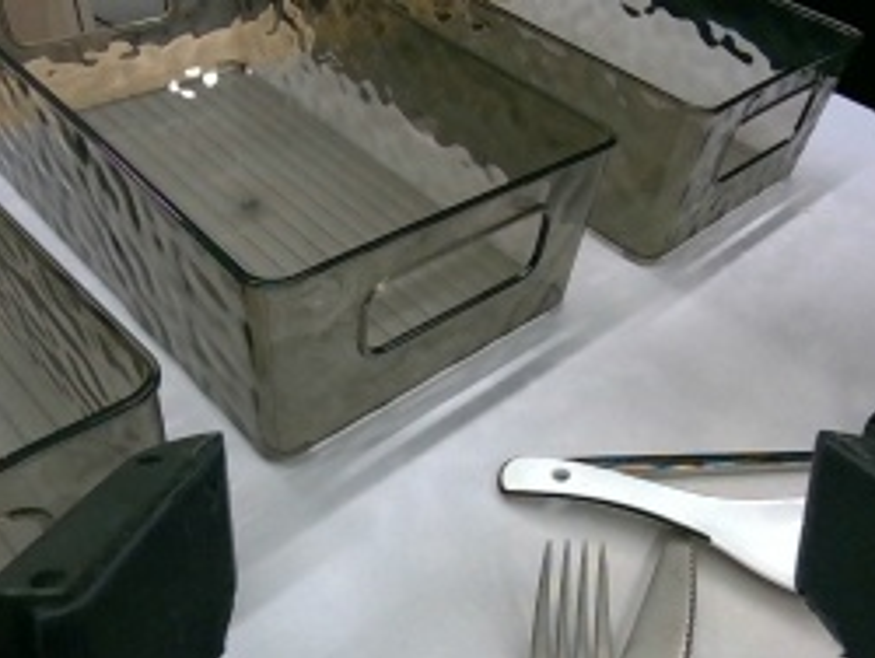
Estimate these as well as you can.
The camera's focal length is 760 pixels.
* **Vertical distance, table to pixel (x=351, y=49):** 4.7 centimetres
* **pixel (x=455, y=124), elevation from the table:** 4.4 centimetres
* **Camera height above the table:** 20.4 centimetres
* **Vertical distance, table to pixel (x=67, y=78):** 1.5 centimetres
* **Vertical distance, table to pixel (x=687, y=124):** 6.9 centimetres
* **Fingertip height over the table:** 11.6 centimetres
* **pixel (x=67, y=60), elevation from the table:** 2.2 centimetres
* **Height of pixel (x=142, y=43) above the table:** 2.3 centimetres
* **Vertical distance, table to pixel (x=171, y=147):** 0.0 centimetres
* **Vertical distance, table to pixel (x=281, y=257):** 0.0 centimetres
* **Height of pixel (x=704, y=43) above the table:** 4.2 centimetres
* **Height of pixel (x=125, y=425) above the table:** 7.0 centimetres
